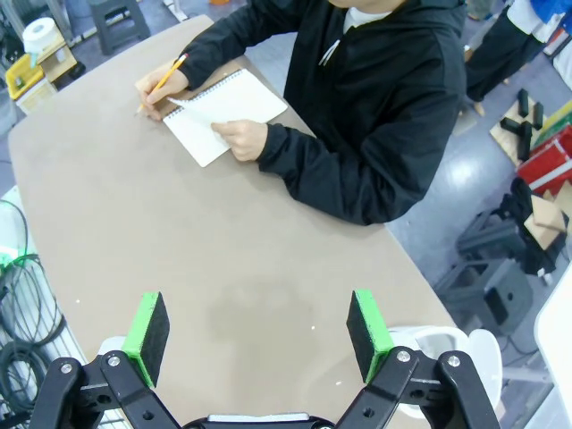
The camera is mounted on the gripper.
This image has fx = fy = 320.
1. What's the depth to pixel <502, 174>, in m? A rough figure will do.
1.70 metres
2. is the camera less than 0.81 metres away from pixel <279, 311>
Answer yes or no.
Yes
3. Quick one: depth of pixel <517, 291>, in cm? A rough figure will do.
108 centimetres
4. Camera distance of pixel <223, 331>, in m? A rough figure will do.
0.51 metres
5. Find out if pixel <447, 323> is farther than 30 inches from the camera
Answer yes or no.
No
